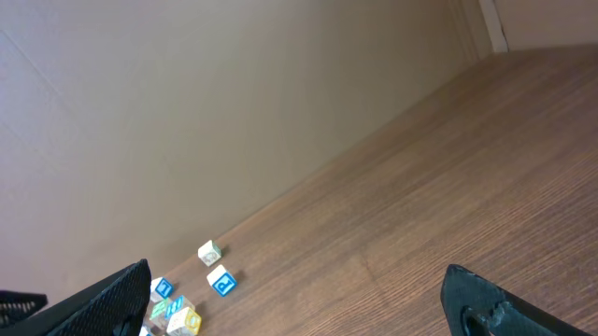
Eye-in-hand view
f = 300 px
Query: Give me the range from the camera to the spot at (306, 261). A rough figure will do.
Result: About 0.41 metres
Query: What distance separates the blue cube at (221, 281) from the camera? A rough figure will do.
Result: About 0.45 metres
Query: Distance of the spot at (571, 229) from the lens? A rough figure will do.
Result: About 0.25 metres
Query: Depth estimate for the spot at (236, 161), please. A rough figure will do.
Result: About 0.61 metres
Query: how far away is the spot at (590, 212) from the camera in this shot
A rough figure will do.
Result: About 0.26 metres
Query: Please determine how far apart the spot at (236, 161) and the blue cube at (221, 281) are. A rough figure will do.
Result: About 0.24 metres
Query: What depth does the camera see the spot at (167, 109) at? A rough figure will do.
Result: About 0.56 metres
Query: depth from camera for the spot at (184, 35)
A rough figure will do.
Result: About 0.53 metres
